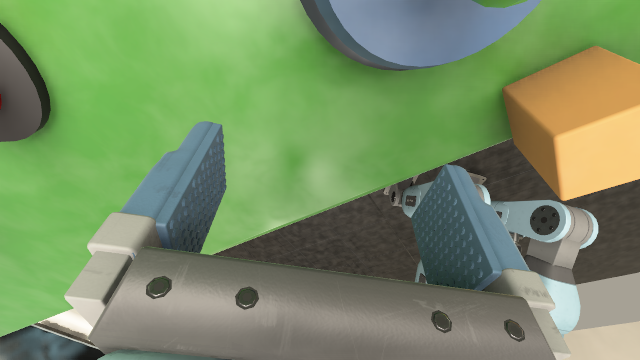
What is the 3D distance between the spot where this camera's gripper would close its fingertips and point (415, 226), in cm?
5.1

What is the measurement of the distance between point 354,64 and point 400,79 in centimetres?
3.1

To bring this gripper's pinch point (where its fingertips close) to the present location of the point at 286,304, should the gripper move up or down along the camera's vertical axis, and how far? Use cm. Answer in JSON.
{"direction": "down", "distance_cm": 2.8}

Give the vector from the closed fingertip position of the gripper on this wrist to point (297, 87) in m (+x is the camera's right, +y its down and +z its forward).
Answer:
(-0.019, -0.060, 0.056)

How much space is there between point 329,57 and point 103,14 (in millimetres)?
134

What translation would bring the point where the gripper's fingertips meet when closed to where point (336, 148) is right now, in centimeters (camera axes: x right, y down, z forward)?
(0.9, -2.3, 8.6)

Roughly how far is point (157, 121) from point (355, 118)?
0.146 meters

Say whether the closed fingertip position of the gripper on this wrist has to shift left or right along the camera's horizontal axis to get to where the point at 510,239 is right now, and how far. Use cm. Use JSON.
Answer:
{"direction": "right", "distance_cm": 6.0}

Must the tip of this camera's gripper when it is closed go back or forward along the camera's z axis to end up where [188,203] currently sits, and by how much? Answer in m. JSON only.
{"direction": "back", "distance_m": 0.041}

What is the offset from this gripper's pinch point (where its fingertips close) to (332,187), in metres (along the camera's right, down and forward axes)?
(0.007, 0.008, 0.113)

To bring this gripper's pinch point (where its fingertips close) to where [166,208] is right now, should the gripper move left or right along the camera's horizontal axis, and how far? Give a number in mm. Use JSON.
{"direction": "left", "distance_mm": 47}

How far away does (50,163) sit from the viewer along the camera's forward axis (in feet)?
0.796

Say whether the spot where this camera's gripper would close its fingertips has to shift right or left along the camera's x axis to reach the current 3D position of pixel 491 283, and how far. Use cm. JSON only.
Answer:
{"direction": "right", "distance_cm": 5.0}

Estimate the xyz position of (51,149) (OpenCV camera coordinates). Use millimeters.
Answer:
(-221, -25, 233)

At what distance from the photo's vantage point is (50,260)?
34.8 centimetres

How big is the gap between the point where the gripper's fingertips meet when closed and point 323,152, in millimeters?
91

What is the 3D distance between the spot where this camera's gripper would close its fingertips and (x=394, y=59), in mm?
57

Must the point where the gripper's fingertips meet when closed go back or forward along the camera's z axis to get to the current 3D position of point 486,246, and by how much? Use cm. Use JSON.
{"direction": "back", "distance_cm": 3.9}

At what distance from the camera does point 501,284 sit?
8.5 centimetres

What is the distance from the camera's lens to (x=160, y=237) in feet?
0.261
